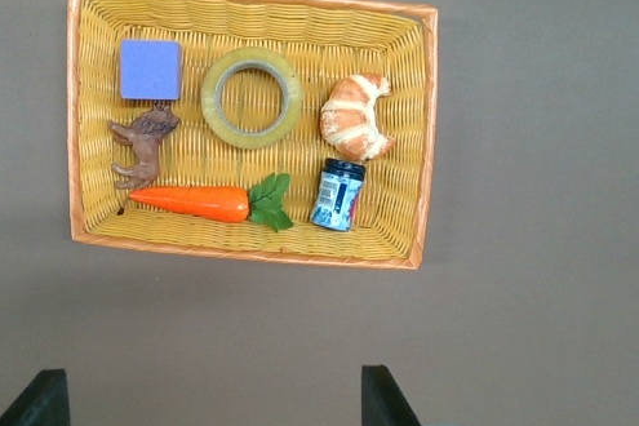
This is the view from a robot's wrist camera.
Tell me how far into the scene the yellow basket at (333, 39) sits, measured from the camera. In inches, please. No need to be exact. 23 inches
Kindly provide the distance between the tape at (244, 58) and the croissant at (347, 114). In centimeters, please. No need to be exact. 13 centimeters
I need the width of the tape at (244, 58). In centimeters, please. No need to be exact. 11 centimeters
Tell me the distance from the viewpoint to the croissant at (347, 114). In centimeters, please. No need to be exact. 55 centimeters
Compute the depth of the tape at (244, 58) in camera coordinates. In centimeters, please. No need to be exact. 54 centimeters
